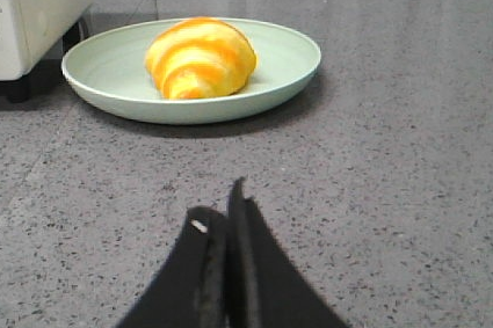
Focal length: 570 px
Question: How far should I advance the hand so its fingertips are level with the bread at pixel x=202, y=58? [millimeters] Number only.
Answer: 278

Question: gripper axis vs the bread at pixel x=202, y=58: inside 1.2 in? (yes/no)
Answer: no

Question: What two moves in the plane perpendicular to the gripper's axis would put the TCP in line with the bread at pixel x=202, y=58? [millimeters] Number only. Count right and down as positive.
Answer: [-13, 45]

